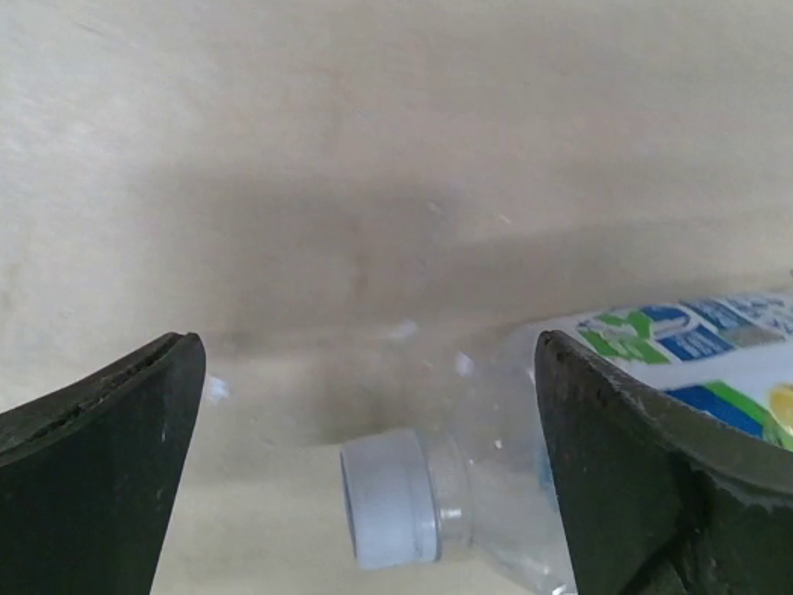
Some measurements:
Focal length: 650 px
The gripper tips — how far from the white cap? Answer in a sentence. I'd put it at 0.034 m.
